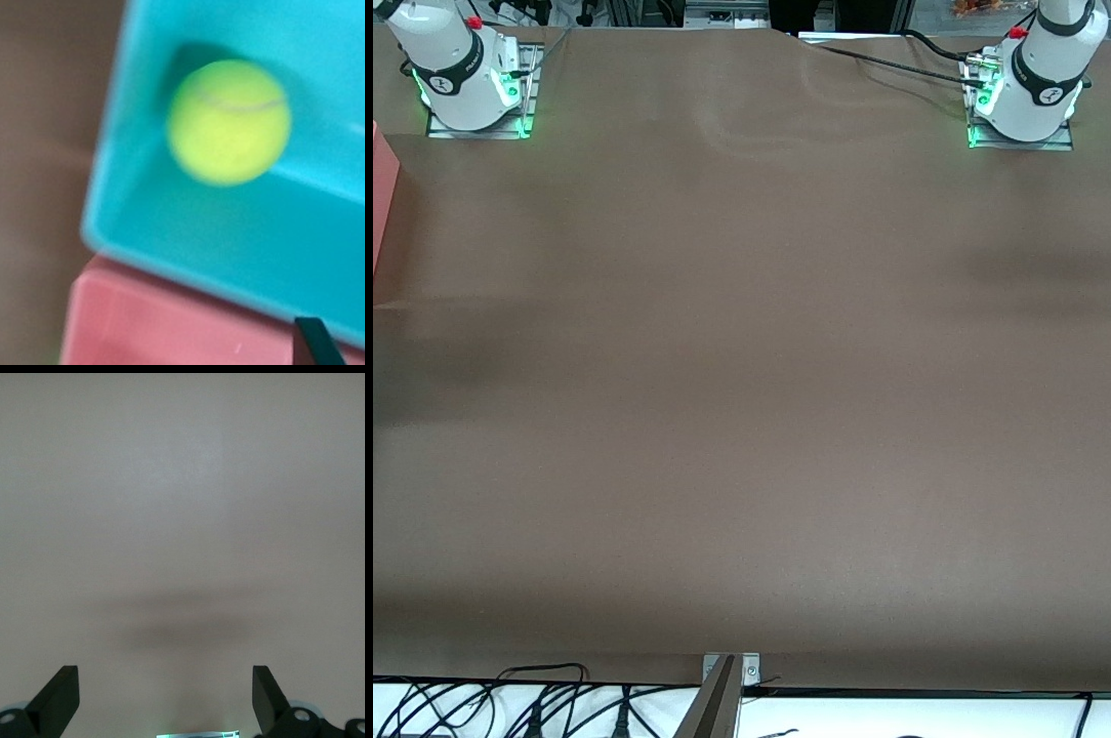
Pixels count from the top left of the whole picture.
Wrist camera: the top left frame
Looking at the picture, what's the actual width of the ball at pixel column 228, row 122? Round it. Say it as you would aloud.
Six centimetres
